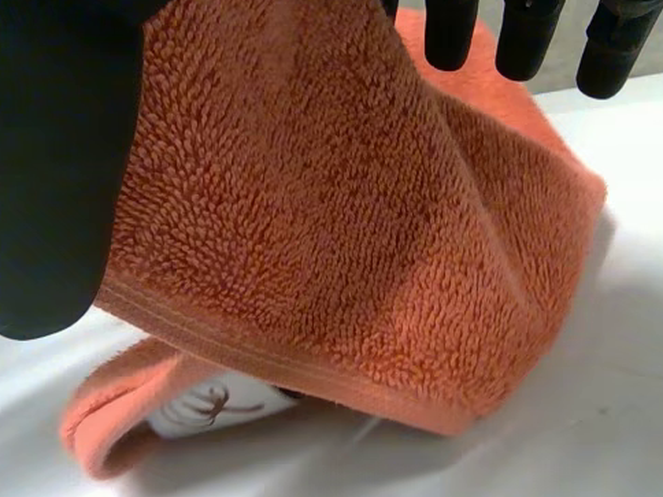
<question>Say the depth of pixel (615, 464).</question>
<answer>Its depth is about 12.5 cm.</answer>
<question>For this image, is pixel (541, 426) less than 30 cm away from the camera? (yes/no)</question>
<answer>Yes.</answer>
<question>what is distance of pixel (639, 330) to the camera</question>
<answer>Roughly 17.0 cm.</answer>
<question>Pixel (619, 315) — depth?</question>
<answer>The depth is 18.0 cm.</answer>
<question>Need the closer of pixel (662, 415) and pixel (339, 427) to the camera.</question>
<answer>Pixel (662, 415), it seems.</answer>
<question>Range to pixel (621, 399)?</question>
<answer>The camera is 14.4 cm from pixel (621, 399).</answer>
